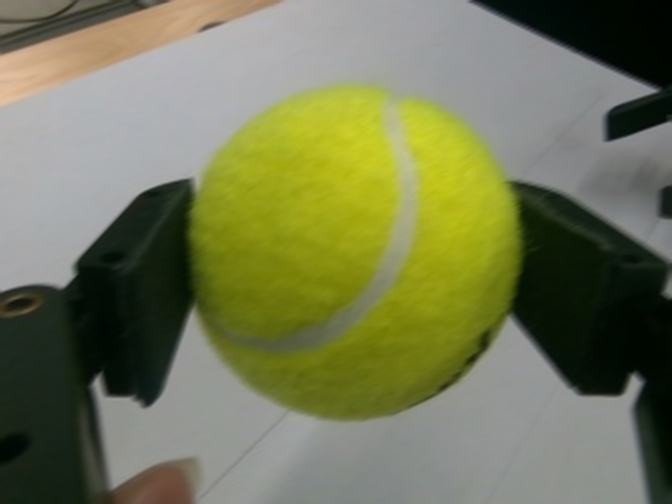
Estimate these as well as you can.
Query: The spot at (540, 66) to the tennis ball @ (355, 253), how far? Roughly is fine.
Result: 47 cm
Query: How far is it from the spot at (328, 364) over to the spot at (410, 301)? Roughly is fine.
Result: 2 cm
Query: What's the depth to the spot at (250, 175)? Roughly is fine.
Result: 8 cm
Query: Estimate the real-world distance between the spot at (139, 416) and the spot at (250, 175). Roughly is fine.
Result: 17 cm
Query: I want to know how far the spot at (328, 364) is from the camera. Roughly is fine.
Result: 8 cm
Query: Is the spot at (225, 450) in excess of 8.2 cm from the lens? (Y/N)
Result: Y
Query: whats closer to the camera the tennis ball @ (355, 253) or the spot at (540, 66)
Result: the tennis ball @ (355, 253)
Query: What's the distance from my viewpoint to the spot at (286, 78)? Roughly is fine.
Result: 39 cm
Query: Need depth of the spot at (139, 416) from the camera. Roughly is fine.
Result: 20 cm
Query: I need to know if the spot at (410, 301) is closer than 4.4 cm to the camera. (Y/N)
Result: N
